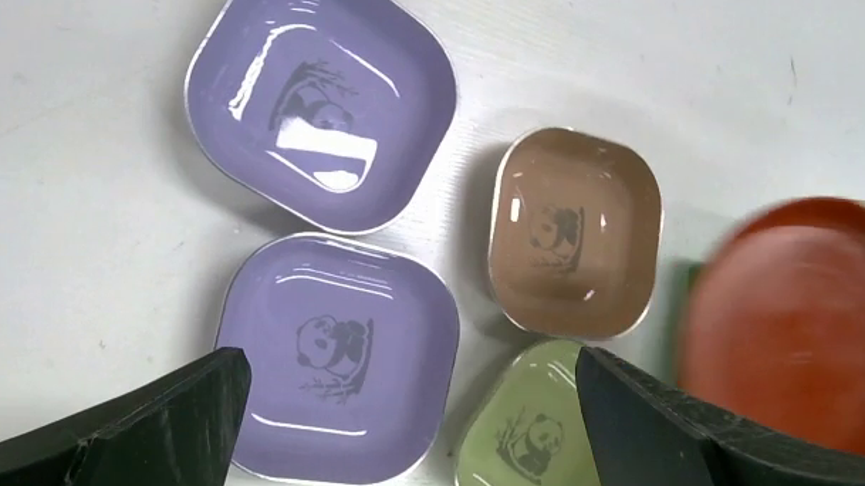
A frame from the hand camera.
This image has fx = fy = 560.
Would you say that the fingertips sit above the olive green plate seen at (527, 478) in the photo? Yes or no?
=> Yes
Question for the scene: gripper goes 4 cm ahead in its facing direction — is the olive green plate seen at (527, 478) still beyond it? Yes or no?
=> Yes
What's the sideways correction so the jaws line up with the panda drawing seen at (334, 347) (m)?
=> Left: 0.056 m
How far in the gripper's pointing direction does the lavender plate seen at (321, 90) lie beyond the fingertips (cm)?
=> 23.9 cm
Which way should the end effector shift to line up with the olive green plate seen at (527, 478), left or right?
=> Right
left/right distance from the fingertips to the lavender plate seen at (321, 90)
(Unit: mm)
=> Left: 62 mm
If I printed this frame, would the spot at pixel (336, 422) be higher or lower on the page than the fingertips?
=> Lower
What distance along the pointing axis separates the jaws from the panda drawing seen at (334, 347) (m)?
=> 0.119 m
